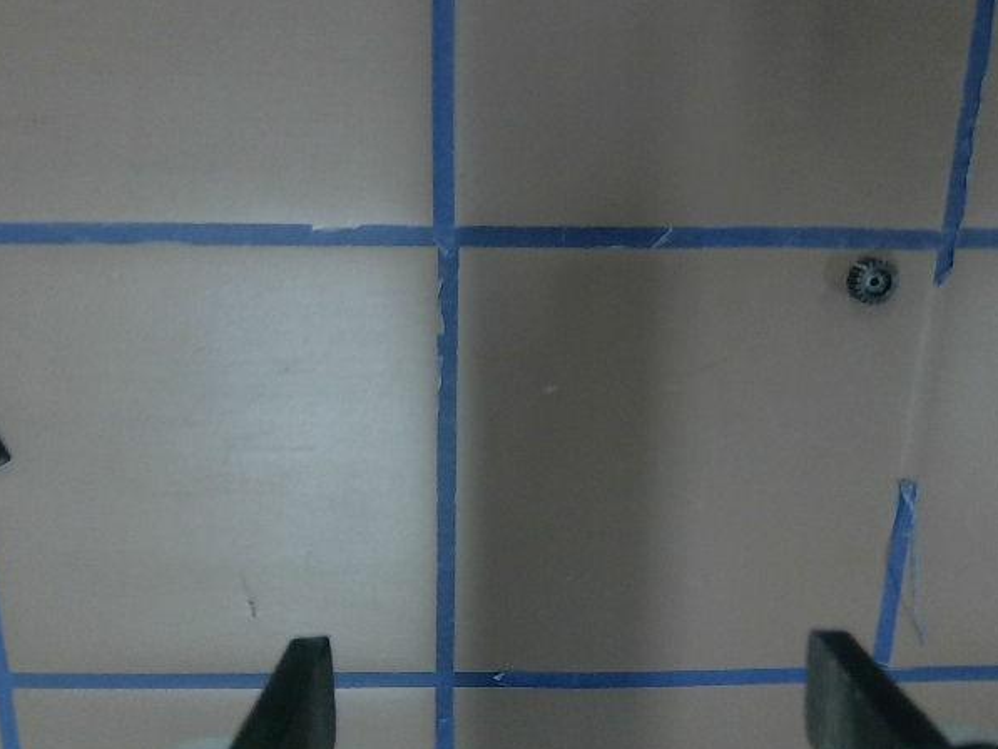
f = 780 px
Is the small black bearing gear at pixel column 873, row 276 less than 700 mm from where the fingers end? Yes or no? Yes.
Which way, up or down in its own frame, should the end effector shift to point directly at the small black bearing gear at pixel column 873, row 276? Up.
